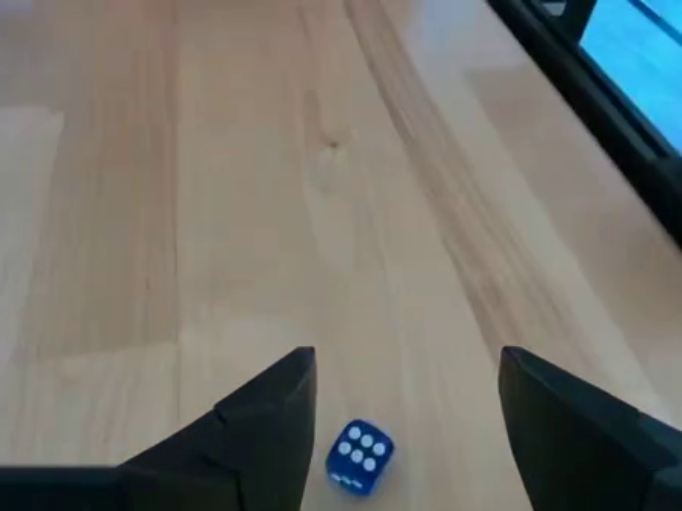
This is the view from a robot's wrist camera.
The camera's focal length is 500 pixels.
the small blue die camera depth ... 0.13 meters
